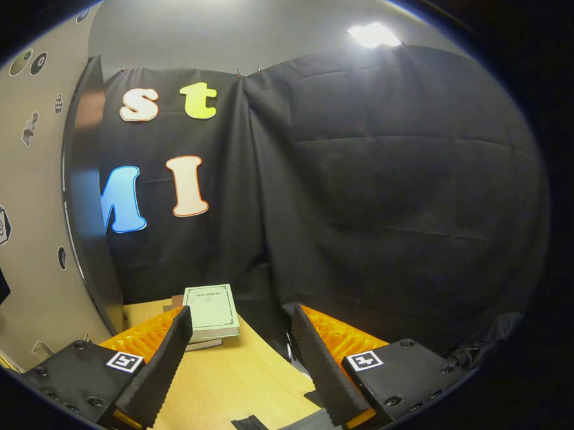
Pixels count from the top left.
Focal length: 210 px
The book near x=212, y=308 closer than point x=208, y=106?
yes
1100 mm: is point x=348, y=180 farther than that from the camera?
no
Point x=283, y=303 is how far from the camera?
83.4 cm
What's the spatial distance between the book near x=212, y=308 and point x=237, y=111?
96.4 cm
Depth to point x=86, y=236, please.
27.0 cm
